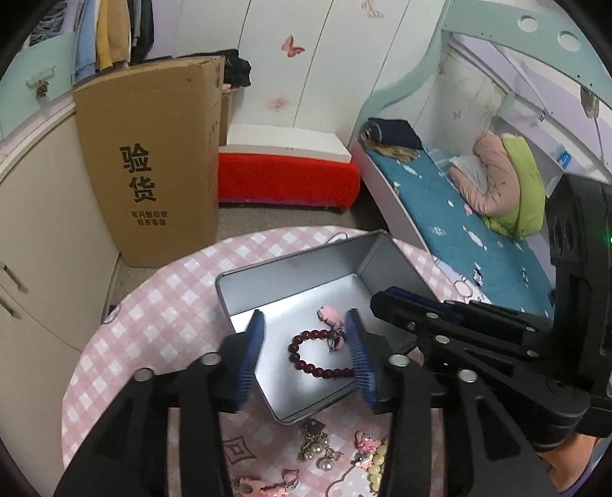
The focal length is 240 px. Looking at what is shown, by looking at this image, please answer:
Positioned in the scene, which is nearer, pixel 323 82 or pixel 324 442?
pixel 324 442

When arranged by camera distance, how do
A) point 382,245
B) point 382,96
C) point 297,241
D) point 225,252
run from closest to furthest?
1. point 382,245
2. point 225,252
3. point 297,241
4. point 382,96

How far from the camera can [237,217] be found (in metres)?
1.229

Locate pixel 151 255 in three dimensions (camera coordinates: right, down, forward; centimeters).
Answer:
(-67.2, -0.2, 86.3)

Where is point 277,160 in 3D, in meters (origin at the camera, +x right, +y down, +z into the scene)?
(-0.140, -0.451, 1.048)

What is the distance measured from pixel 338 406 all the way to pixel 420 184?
3.899 ft

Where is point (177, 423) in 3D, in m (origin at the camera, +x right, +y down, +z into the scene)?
(-0.095, 0.122, 0.120)

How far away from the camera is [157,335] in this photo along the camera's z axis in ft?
0.521

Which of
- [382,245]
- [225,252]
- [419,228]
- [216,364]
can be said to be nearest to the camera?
[216,364]

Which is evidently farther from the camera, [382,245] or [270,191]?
[270,191]

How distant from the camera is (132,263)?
0.876m

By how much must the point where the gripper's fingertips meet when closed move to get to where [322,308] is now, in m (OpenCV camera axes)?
(0.013, 0.012, 0.078)

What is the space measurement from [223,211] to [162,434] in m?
1.284

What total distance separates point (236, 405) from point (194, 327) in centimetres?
13.1

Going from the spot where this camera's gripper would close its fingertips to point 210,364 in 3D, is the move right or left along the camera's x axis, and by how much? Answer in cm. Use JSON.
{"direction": "left", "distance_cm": 3.4}

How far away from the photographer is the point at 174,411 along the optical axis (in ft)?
0.412

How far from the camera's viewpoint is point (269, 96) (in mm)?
1082

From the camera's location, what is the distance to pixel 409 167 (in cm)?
118.3

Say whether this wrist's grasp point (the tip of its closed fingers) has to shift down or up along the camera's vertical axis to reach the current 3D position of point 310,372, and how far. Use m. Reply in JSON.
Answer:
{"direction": "down", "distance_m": 0.057}

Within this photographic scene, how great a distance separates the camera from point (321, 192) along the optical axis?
125.8cm

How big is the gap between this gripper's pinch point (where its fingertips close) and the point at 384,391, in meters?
0.072

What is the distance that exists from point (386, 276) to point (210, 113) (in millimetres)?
669

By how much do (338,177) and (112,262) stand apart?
117.8 centimetres

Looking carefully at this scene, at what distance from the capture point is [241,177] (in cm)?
107.5

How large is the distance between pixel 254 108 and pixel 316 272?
50.81 inches

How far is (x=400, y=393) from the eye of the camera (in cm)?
6.0

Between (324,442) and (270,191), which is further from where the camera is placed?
(270,191)
